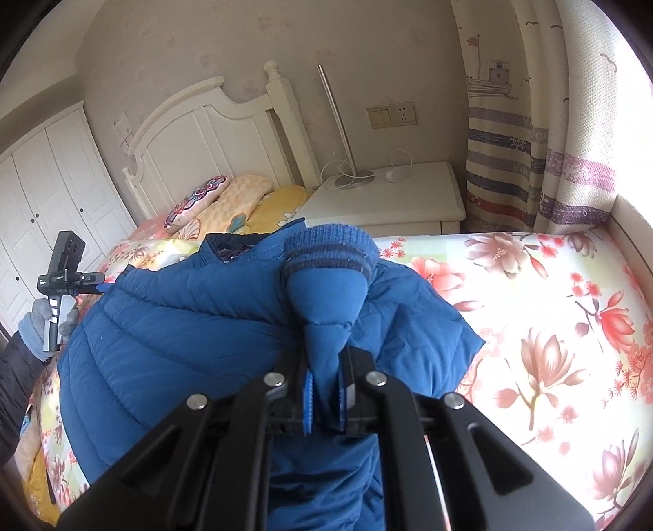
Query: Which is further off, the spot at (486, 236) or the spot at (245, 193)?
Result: The spot at (245, 193) is the more distant one.
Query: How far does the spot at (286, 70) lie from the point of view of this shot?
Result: The camera is 75.7 cm from the spot at (286, 70).
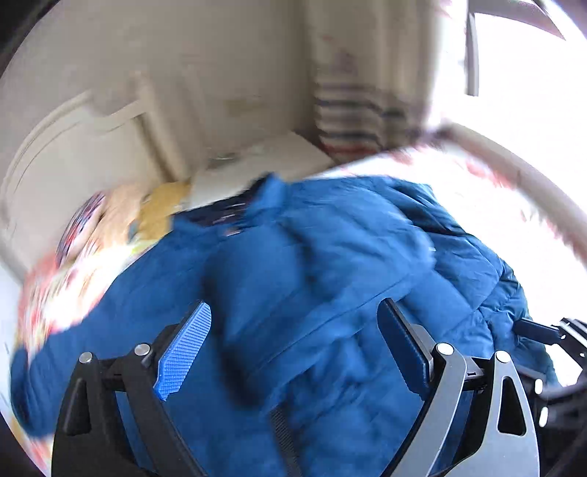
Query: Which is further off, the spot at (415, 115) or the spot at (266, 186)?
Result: The spot at (415, 115) is the more distant one.
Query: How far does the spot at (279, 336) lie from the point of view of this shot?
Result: The camera is 16.8 cm from the spot at (279, 336).
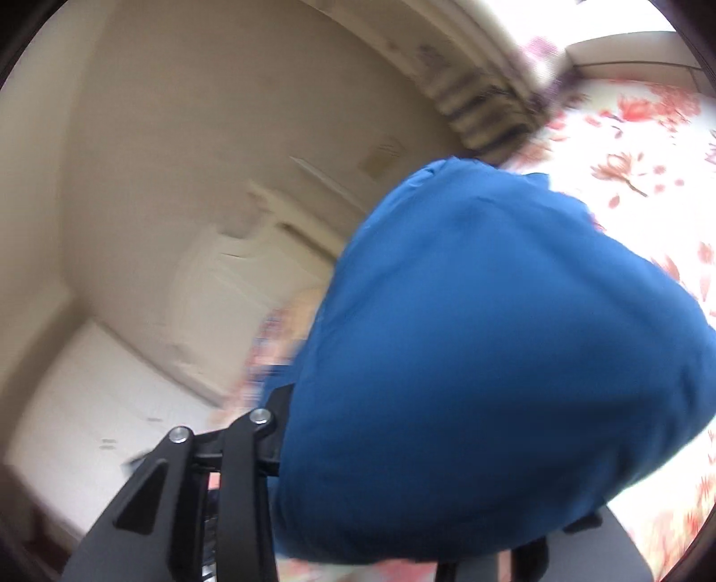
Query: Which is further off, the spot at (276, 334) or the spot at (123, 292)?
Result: The spot at (123, 292) is the more distant one.
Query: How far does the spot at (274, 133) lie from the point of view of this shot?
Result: The camera is 92.0 cm from the spot at (274, 133).
